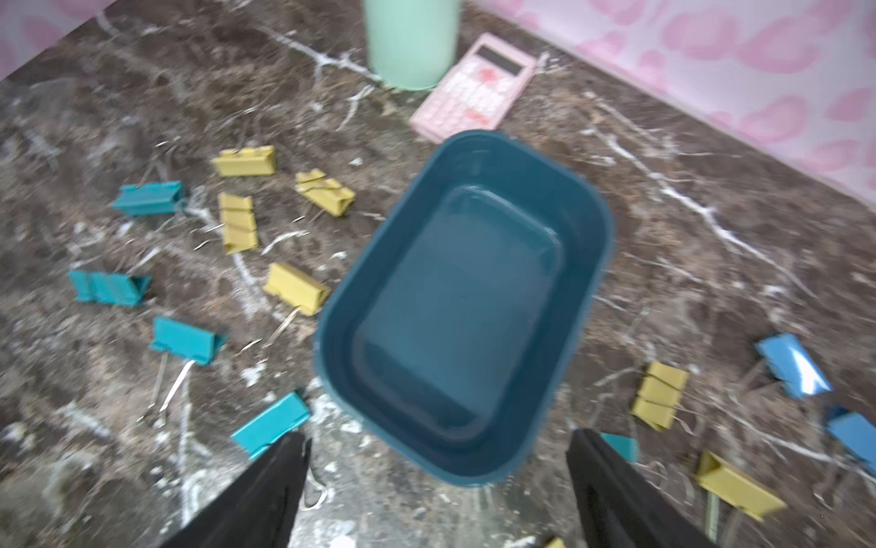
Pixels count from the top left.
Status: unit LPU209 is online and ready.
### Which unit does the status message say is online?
LPU209

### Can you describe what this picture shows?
Yellow, teal and blue binder clips are scattered around an empty dark teal bin on a brown marbled surface, with a pink calculator behind it and two dark gripper fingers at the bottom edge.

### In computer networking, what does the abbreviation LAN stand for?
Local area network

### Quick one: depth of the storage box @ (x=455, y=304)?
28.8 cm

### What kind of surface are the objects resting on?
A brown marble-patterned surface with pale veins

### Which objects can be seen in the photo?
Binder clips, an empty bin, a pink calculator, a pale green cylindrical object, dark gripper fingers

